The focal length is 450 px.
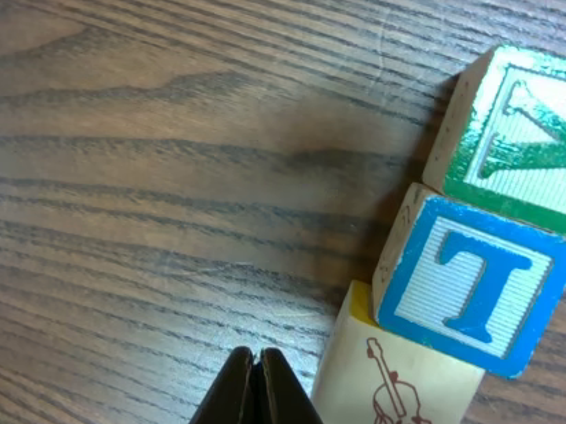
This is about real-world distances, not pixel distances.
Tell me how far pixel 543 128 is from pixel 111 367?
5.33 inches

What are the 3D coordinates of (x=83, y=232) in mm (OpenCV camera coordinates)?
(-63, 7, 137)

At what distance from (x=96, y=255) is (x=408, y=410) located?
0.099m

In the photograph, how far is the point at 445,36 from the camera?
11.2 cm

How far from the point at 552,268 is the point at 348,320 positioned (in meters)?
0.040

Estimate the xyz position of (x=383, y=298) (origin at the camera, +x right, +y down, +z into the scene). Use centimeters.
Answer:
(2.0, 1.8, 9.3)

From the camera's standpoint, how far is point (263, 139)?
12.3 cm

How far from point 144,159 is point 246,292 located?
0.050 meters

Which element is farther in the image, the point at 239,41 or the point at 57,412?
the point at 57,412

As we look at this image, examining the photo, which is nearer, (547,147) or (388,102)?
(547,147)

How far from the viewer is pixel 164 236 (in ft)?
0.435

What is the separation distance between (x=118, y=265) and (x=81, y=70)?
0.061 meters

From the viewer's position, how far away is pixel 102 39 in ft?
0.418

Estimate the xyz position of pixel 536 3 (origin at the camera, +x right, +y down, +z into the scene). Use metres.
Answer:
(0.059, -0.049, 0.108)

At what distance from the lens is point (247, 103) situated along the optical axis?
0.123 metres

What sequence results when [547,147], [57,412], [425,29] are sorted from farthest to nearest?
1. [57,412]
2. [425,29]
3. [547,147]

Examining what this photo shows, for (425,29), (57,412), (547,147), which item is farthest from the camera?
(57,412)

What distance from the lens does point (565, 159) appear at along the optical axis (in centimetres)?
8.3

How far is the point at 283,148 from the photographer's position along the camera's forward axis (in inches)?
4.83

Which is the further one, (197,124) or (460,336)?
(197,124)

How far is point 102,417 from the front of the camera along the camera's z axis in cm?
14.5

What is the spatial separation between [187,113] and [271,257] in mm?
48

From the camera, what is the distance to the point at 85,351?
143 millimetres
